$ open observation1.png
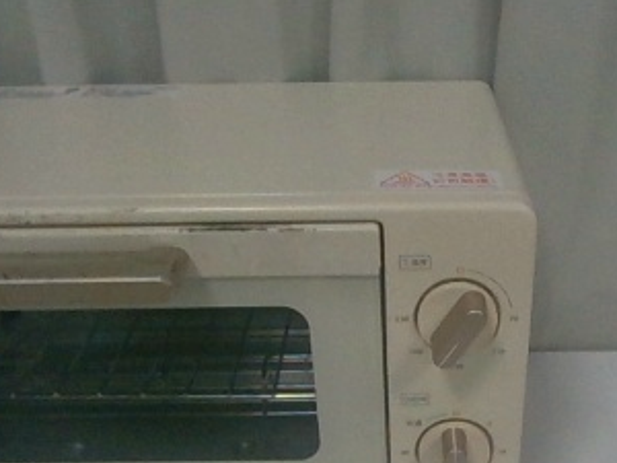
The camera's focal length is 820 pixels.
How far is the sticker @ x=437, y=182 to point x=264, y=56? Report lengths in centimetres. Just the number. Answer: 20
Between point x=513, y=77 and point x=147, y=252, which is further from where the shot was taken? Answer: point x=513, y=77
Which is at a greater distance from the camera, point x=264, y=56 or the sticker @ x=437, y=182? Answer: point x=264, y=56
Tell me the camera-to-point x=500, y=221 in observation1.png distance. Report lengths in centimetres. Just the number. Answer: 33
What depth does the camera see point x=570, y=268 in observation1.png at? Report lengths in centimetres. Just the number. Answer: 56
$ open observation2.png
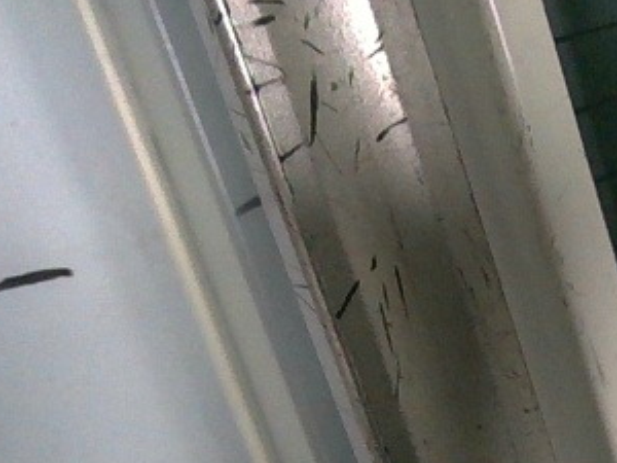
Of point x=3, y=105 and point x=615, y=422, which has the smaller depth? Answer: point x=615, y=422
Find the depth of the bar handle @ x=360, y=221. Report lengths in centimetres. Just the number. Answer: 10
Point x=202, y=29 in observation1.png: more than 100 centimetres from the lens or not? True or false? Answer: false
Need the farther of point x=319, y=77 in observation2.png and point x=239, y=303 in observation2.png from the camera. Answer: point x=239, y=303 in observation2.png
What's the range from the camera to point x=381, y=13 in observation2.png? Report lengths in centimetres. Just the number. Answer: 10
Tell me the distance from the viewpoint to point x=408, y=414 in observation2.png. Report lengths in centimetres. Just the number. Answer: 10
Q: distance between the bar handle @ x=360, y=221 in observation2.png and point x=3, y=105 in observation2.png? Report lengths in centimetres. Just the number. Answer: 18
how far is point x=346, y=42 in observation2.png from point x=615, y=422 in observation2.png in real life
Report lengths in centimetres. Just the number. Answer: 5
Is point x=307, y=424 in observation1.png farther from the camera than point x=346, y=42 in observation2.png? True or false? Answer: true
